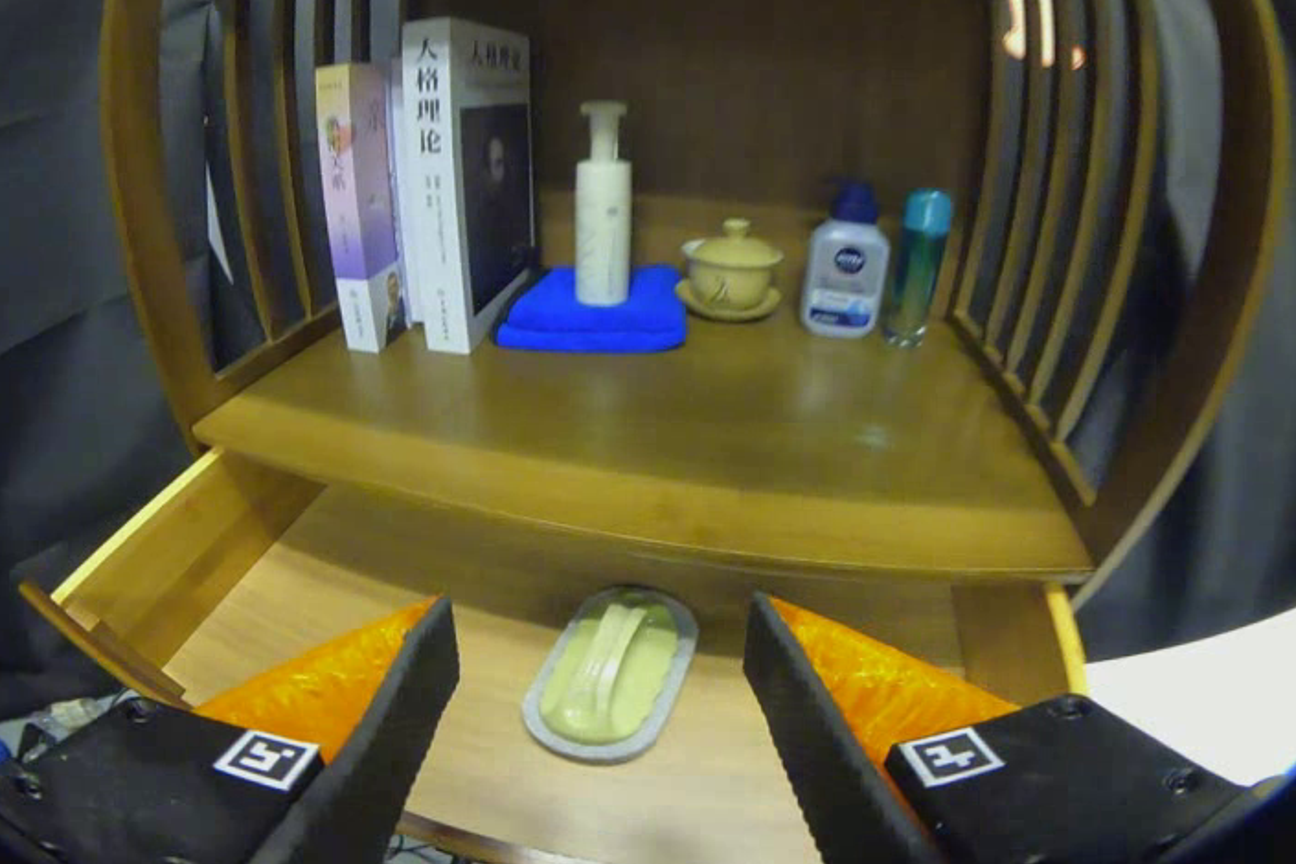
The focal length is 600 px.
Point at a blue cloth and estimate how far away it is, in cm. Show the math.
Location: (598, 318)
Edges: (505, 314), (683, 307)
Apparent size = sqrt((683 - 505)**2 + (314 - 307)**2) = 178 px
True size ~ 12.9 cm
Distance = focal length * true size / apparent size = 600 * 12.9 / 178 = 43.5 cm
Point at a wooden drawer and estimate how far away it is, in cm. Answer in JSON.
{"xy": [212, 552], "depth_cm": 31.0}
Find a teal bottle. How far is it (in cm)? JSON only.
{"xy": [920, 261], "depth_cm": 40.4}
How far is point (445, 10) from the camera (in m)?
0.458
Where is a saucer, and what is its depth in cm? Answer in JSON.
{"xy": [750, 315], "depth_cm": 45.6}
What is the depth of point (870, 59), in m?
0.405
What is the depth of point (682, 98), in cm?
46.4
